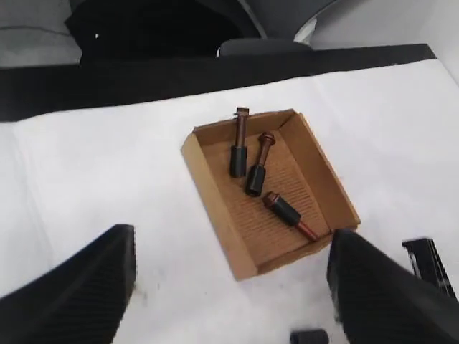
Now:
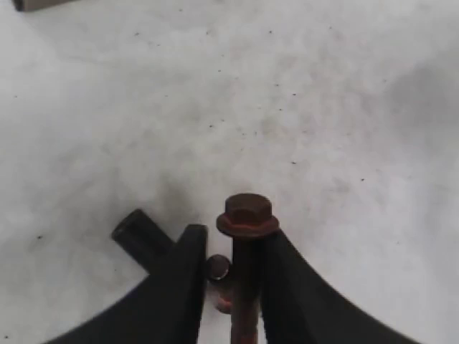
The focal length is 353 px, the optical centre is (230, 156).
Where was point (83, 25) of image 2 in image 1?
[254, 293]
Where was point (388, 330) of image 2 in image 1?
on the gripper
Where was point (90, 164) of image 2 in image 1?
out of view
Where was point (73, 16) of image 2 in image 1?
[250, 289]
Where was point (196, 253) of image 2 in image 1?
on the gripper
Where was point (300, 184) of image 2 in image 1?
out of view
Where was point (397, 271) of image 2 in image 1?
out of view
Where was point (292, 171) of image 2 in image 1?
out of view
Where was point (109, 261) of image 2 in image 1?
out of view
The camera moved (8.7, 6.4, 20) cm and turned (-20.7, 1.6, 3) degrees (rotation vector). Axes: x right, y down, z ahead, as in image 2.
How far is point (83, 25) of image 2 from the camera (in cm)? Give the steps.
In image 1: (254, 293)
Lens distortion: small
Without the rotation = (254, 293) rotated by (20.7, -1.6, -3) degrees = (246, 158)
Parallax in x = 246 - 83 = 163 px
Pixels from centre = 246 - 230 = 16 px
Depth = (focal length · move right - pixels from centre · move ahead) / parallax = (353 · 8.7 - 16 · 20) / 163 = (3071.1 - 320) / 163 = 2751.1 / 163 = 16.9 cm
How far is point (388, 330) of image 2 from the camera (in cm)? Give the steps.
In image 1: it moves with the camera, so can't triangulate
Estimated depth ≈ 6.4 cm
